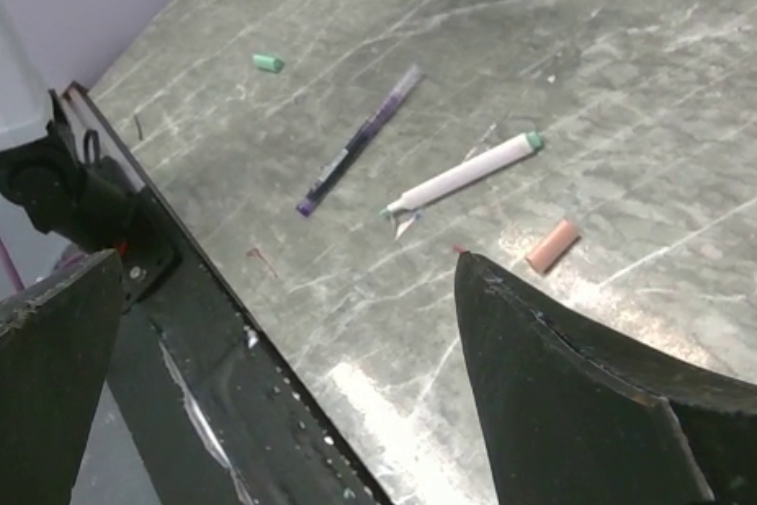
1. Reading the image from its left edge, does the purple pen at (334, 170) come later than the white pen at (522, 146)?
no
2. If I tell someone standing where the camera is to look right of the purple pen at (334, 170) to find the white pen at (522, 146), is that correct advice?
yes
